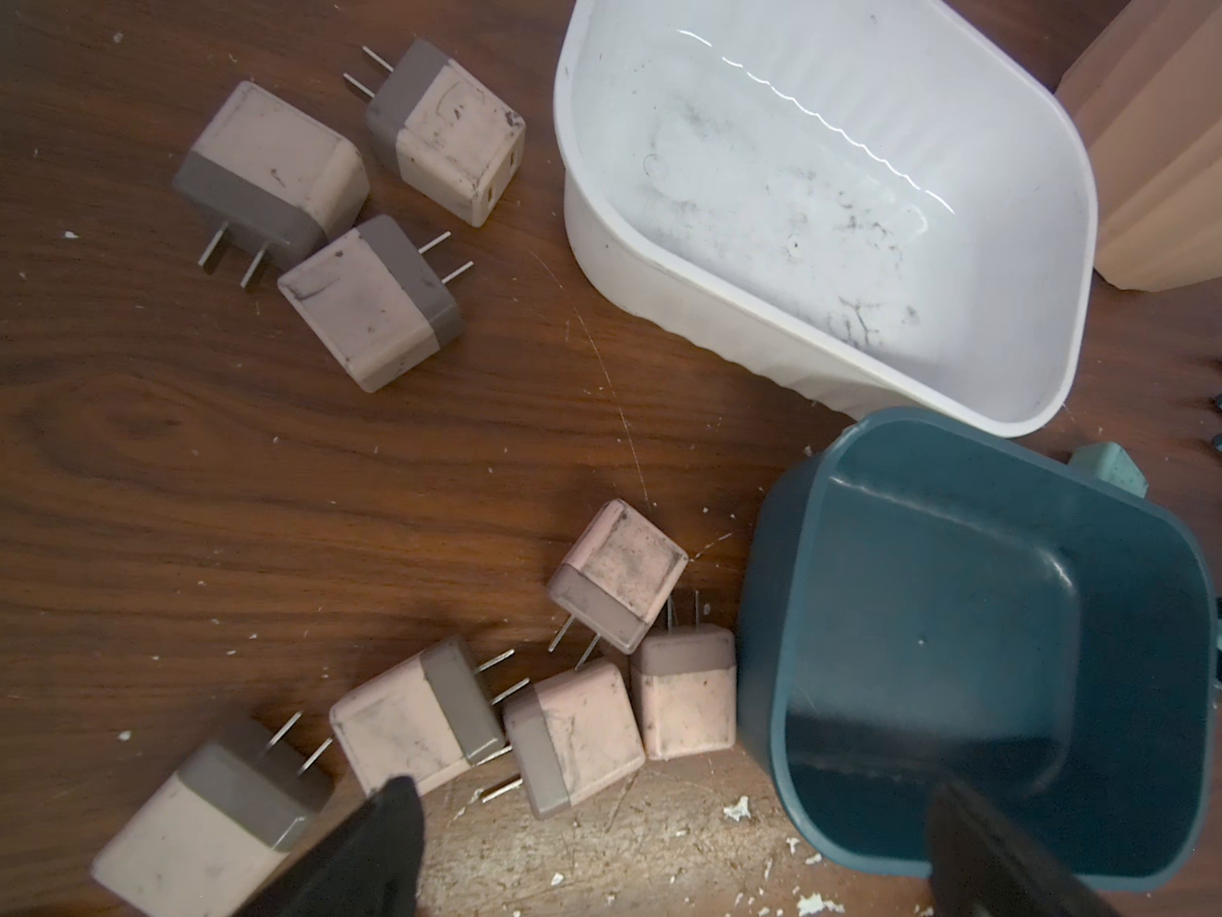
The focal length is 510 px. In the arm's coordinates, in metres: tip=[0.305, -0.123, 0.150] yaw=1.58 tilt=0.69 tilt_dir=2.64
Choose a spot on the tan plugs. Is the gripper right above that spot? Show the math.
Tan plugs: at (573, 739)
Where the gripper would land: (553, 652)
Error right in the picture ≈ 0.004 m
Error up in the picture ≈ -0.025 m
Picture right, in the arm's axes = (cos(yaw), sin(yaw)) = (cos(1.58), sin(1.58)) = (-0.009, 1.000)
Picture up, in the arm's axes = (-sin(yaw), cos(yaw)) = (-1.000, -0.009)
Move = error right × picture right + error up × picture up = 0.004 × (-0.009, 1.000) + (-0.025) × (-1.000, -0.009) = (0.025, 0.004) m
Target = tip + move = (0.305, -0.123) + (0.025, 0.004) = (0.330, -0.119) m
Length of the move = √(0.025² + 0.004²) = 0.025 m
Lined up (within 0.02 m)? 0.025 ≥ 0.02, so no
